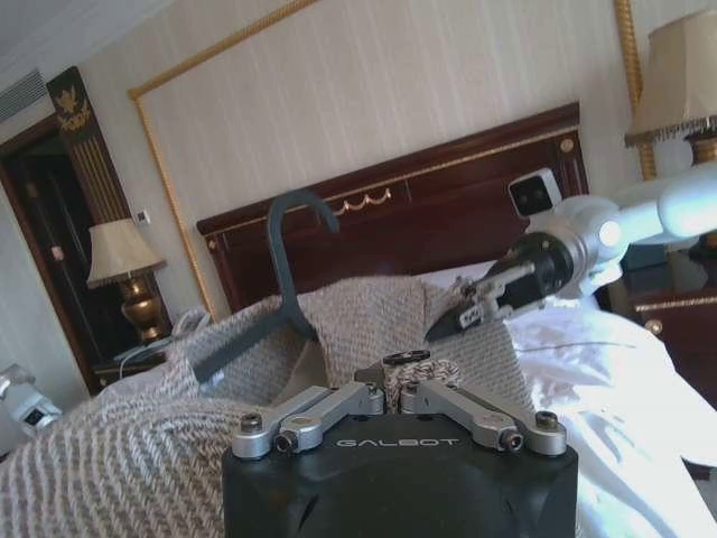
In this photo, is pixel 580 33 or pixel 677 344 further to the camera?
pixel 580 33

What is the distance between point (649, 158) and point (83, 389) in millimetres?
3967

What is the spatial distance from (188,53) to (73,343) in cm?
241.3

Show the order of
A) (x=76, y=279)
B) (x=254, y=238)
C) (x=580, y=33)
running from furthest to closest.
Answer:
(x=76, y=279), (x=254, y=238), (x=580, y=33)

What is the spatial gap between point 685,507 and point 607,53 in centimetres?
156.1

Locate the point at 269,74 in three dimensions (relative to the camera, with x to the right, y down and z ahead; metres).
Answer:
(-0.444, -0.971, 2.130)

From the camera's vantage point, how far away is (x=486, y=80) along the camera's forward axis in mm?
1771

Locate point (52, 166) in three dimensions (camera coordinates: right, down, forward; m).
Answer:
(-2.364, -0.829, 3.346)

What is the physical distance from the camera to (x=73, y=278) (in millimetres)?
3384

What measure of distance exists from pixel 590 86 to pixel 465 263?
32.41 inches

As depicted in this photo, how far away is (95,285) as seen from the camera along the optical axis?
2.452 metres

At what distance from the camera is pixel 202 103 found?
232.7 centimetres

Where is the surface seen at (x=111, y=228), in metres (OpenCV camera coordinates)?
(-1.394, -0.261, 2.450)

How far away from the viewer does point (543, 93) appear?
1704 mm

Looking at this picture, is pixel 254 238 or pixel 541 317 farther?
pixel 254 238

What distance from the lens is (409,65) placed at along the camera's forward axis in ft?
6.140

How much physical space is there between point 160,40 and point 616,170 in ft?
7.537

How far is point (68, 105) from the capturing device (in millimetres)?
2685

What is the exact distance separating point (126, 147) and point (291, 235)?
124.4 centimetres

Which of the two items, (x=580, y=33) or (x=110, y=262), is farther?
(x=110, y=262)

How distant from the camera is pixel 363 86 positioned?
1.971 meters

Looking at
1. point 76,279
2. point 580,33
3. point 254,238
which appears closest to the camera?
point 580,33

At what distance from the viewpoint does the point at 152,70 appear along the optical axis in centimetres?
239.0
